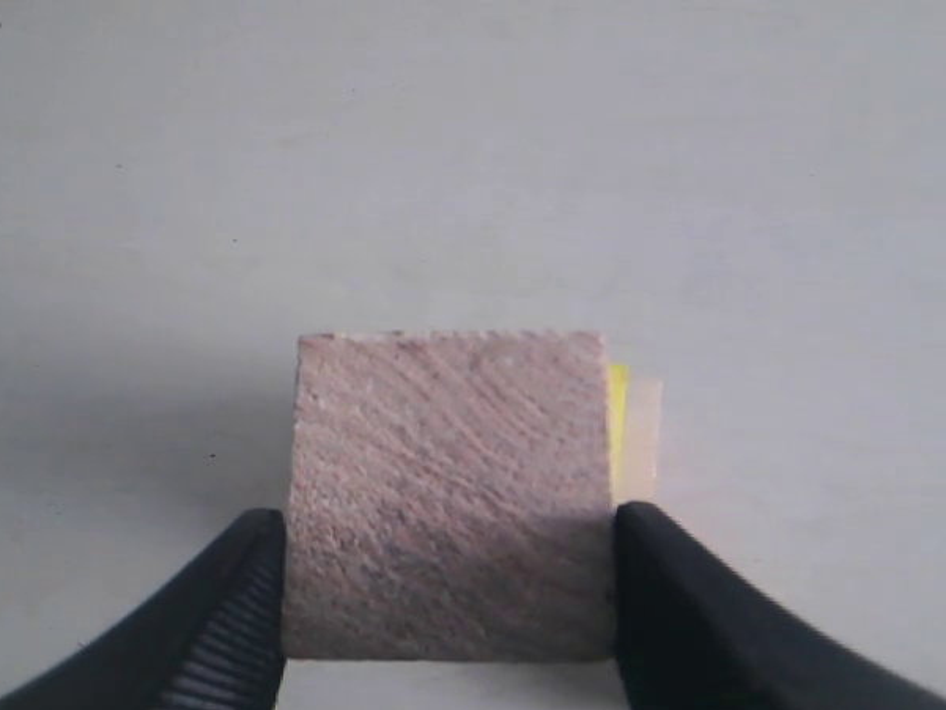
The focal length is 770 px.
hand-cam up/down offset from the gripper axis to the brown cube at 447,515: 7 mm up
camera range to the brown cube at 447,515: 121 mm
